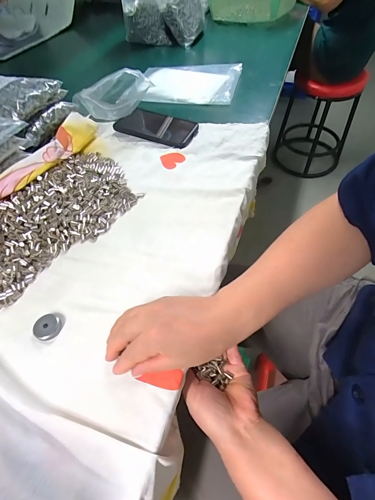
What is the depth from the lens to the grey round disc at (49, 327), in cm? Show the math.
Edges: (33, 327), (63, 327)
Real size across the line of sight: about 3.5 cm
Size in the image = 63 - 33 = 30 px
Focal length: about 270 px
Depth = focal length * real size / size in the image = 270 * 3.5 / 30 = 31.5 cm
